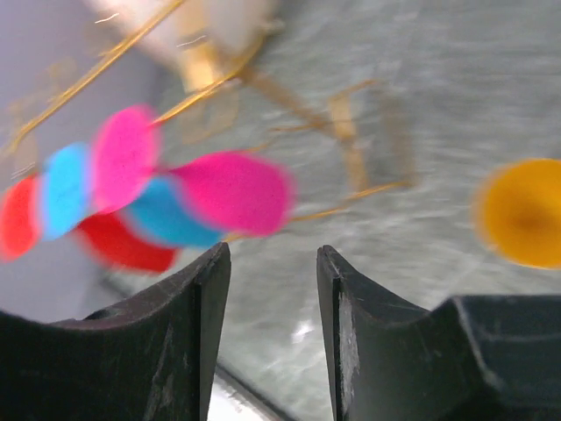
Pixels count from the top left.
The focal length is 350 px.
Input: Should the end effector go left or right so it's aligned with the red disc near column 20, row 234?
Output: left
Input: The red disc near column 20, row 234: how far in front of the fingers, along the direction the hand points?
Output: 9.5 cm
